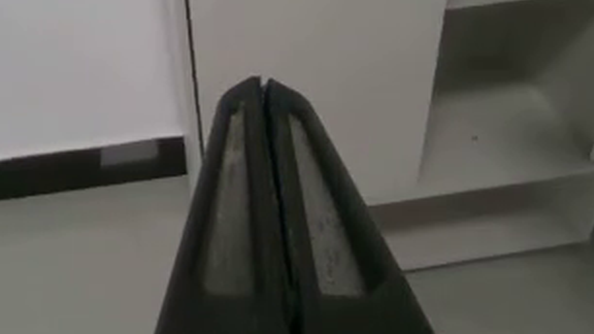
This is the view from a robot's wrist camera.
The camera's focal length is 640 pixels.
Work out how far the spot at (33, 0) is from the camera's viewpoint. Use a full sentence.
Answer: From the lens, the spot at (33, 0) is about 81.0 cm away.
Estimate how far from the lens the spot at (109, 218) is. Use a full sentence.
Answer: The spot at (109, 218) is at a depth of 95.8 cm.
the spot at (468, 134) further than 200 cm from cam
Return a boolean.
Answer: False
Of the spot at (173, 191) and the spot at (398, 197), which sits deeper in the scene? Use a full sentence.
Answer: Of the spot at (173, 191) and the spot at (398, 197), the more remote from the camera is the spot at (173, 191).
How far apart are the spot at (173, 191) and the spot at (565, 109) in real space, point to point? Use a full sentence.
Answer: In the real scene, the spot at (173, 191) and the spot at (565, 109) are separated by 59.0 cm, point to point.
